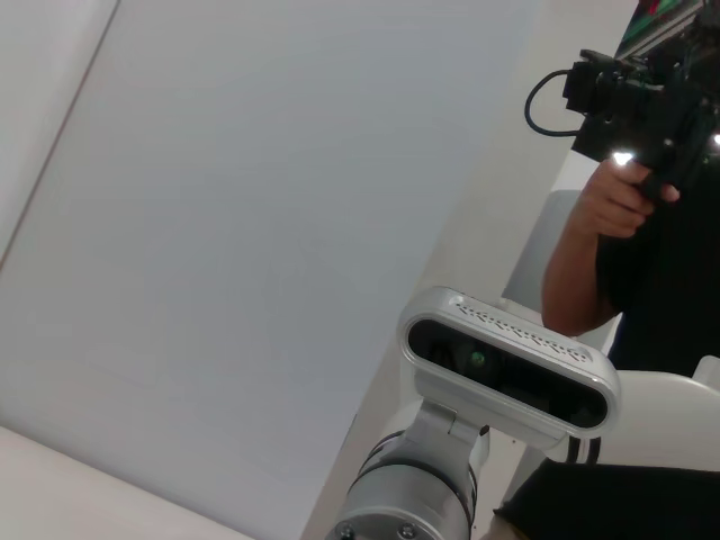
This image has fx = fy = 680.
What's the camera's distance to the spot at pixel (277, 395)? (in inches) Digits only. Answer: 26.5
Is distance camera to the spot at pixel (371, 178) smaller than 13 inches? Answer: No.
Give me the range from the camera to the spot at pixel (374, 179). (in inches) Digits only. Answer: 25.4
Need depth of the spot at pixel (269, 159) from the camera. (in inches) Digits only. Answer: 25.5
